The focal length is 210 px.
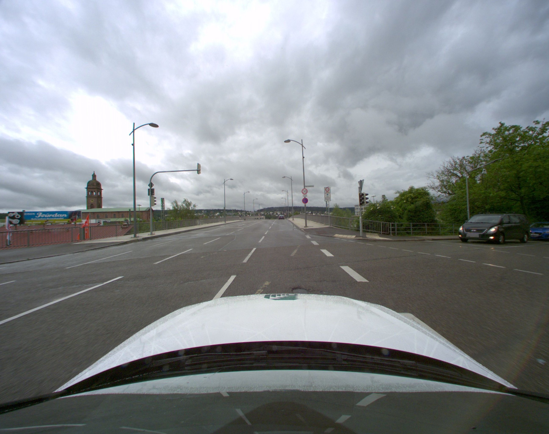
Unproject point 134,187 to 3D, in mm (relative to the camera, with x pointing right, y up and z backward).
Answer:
(-10777, 2058, -15368)

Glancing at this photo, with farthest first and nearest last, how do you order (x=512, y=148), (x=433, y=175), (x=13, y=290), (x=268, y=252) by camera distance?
(x=433, y=175) → (x=512, y=148) → (x=268, y=252) → (x=13, y=290)

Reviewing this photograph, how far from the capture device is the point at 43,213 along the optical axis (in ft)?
112

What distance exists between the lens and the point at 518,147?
69.1ft

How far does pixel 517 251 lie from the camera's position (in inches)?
358

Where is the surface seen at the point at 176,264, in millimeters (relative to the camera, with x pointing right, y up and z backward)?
(-3368, -1593, -6769)

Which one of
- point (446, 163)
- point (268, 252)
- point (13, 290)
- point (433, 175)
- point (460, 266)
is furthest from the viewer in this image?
point (433, 175)

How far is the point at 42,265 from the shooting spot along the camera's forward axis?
7771 mm

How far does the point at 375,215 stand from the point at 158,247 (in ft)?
53.5

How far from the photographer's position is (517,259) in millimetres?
7456

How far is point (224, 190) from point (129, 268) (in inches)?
1387

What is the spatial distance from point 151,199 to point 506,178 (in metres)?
33.8

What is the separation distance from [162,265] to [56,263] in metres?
5.33

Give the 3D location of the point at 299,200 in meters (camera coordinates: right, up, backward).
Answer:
(2.08, 1.50, -20.18)

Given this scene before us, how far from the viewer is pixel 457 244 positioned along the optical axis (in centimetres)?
1141

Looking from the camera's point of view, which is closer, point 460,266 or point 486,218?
point 460,266

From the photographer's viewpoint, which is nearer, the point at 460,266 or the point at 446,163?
the point at 460,266

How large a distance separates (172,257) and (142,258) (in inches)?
47.0

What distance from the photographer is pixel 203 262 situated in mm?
7140

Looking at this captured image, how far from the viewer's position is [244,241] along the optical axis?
12.2 meters

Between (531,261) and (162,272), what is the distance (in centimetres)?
1215

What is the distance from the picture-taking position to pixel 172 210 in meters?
48.2
